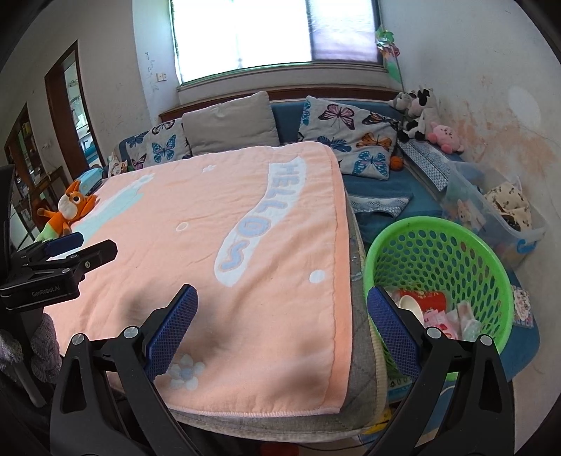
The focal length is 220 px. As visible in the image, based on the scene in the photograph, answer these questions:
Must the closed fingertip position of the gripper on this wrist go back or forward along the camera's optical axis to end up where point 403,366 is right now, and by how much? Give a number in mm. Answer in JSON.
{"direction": "back", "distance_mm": 65}

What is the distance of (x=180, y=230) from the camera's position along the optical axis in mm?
373

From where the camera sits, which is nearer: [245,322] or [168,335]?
[168,335]

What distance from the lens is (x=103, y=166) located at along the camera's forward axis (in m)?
1.615

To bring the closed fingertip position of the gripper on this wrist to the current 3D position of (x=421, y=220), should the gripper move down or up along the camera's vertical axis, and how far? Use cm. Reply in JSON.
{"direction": "up", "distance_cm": 4.6}

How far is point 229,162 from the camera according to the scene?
0.595m

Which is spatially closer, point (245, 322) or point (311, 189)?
point (245, 322)

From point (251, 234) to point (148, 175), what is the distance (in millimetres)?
537

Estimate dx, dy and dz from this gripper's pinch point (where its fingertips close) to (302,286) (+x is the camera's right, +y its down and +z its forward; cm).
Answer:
(2.4, 3.8, 13.0)

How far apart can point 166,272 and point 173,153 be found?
1.257 metres

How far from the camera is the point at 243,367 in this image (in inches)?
7.26

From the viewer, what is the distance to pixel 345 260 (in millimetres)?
284

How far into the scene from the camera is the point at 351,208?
38.8 cm

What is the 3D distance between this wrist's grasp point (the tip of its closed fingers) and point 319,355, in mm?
116

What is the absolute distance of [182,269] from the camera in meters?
0.298

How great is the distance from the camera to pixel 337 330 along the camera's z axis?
207 millimetres

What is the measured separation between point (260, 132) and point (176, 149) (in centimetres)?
59.7

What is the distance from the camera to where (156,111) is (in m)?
1.434

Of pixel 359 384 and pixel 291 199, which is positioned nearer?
pixel 359 384

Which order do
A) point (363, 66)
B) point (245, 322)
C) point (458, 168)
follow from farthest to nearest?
point (363, 66)
point (458, 168)
point (245, 322)

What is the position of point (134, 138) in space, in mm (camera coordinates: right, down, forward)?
(-1122, -665, 1260)

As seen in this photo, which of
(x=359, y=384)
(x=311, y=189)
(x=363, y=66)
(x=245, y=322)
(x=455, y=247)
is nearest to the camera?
(x=359, y=384)

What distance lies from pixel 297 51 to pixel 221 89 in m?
0.821

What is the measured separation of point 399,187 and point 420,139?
353mm

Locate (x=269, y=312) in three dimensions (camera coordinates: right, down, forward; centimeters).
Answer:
(-1.4, 10.0, 23.5)

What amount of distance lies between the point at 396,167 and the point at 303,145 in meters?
0.757

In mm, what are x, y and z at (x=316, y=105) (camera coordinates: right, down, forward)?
(203, -708, 1120)
